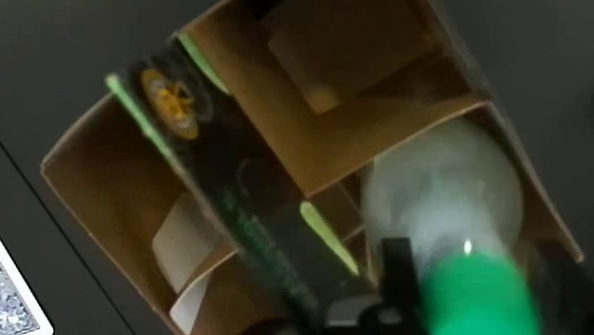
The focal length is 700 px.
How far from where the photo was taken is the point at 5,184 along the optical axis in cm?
32.5

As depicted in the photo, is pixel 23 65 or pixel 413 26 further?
pixel 23 65

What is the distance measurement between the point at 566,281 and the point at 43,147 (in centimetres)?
24.8

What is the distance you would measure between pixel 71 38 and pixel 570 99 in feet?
0.697

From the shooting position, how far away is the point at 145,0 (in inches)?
11.61

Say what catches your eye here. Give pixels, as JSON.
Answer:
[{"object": "carton", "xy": [340, 147]}]

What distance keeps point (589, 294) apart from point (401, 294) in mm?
36

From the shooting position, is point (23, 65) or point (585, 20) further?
point (23, 65)

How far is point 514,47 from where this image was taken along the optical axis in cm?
28.8

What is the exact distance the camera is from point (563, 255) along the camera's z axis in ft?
0.486

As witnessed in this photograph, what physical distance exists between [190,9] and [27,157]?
10.1cm

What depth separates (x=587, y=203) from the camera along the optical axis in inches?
12.05

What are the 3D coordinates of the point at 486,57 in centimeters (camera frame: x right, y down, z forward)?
(8.0, -4.6, 29.1)

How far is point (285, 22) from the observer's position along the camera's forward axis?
29.0cm

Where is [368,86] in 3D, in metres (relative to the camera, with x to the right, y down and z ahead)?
(0.030, -0.034, 0.294)

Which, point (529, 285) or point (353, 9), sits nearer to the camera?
point (529, 285)

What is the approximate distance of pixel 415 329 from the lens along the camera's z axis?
0.120 metres

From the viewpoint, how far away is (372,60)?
0.291 meters
